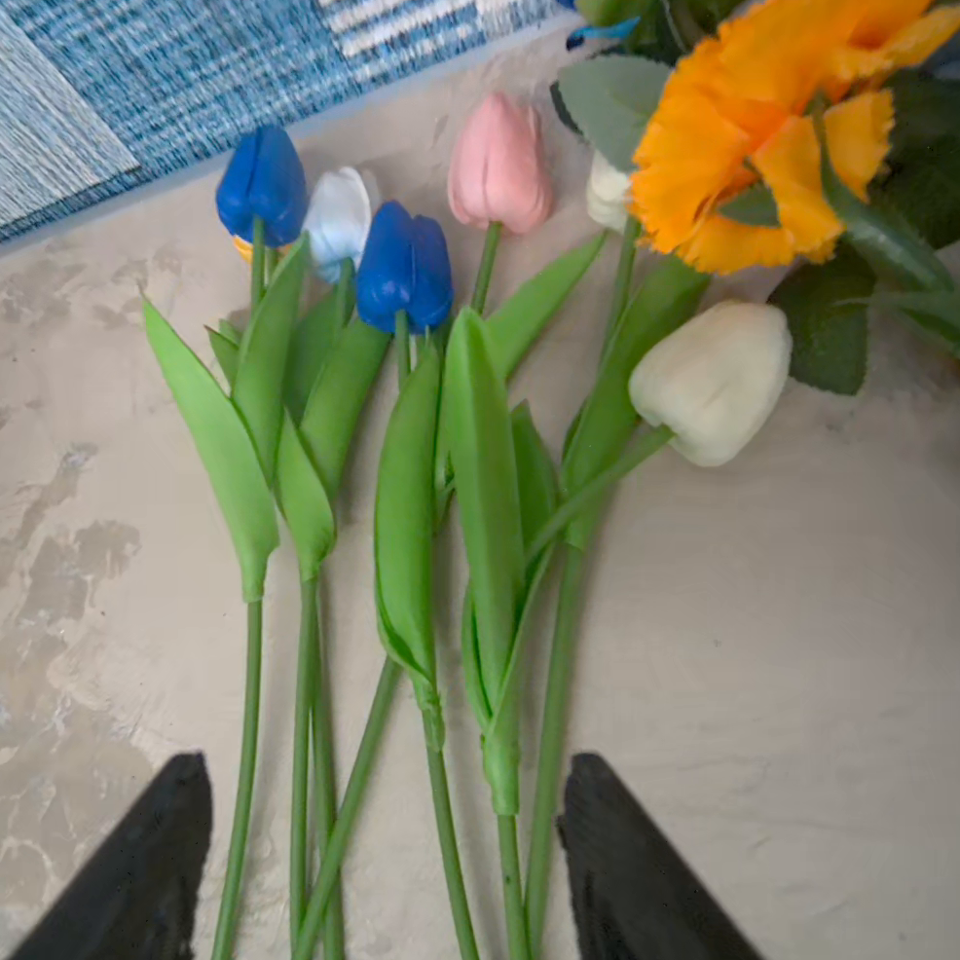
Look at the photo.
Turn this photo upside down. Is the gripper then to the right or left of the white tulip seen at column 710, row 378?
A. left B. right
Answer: B
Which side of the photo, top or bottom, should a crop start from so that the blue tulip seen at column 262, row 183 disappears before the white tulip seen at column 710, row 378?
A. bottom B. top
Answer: B
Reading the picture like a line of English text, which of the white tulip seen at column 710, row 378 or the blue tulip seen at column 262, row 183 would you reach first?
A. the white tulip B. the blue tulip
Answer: B
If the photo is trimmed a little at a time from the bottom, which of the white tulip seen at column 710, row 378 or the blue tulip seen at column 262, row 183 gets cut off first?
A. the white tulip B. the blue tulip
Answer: A
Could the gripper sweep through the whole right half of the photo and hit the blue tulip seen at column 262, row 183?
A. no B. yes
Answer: A
